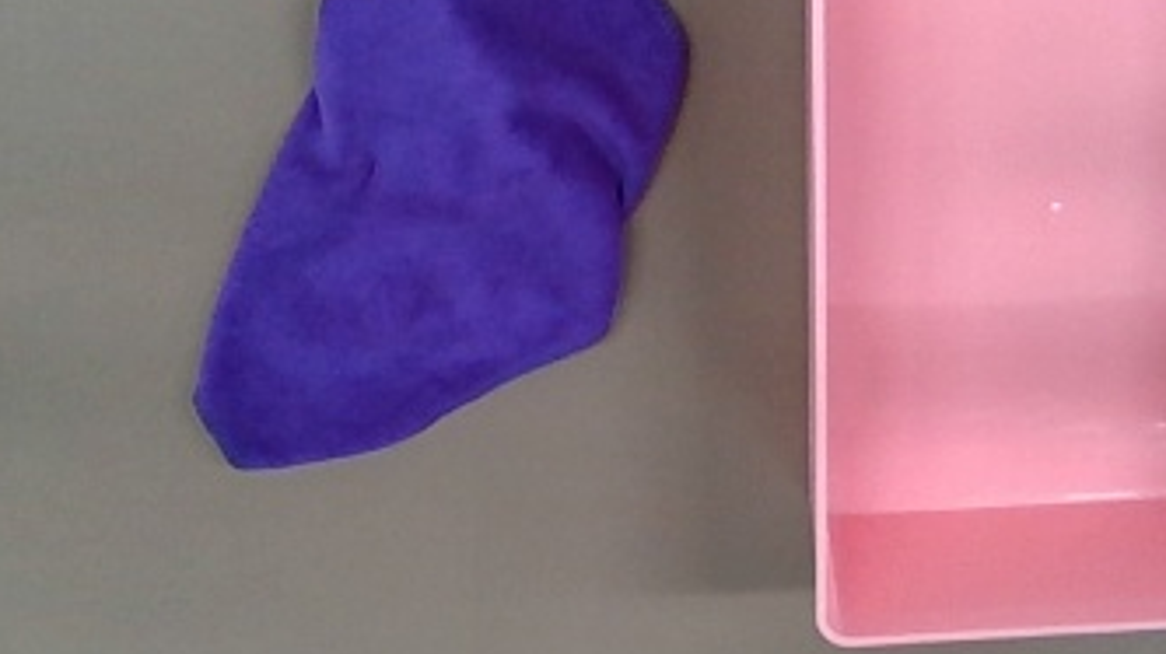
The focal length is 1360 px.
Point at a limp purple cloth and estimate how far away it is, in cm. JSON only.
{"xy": [432, 239], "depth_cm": 61.2}
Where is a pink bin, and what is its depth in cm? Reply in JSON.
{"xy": [1132, 89], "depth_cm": 60.0}
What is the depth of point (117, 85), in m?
0.594
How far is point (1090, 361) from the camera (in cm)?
64.4
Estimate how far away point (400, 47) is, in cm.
57.1
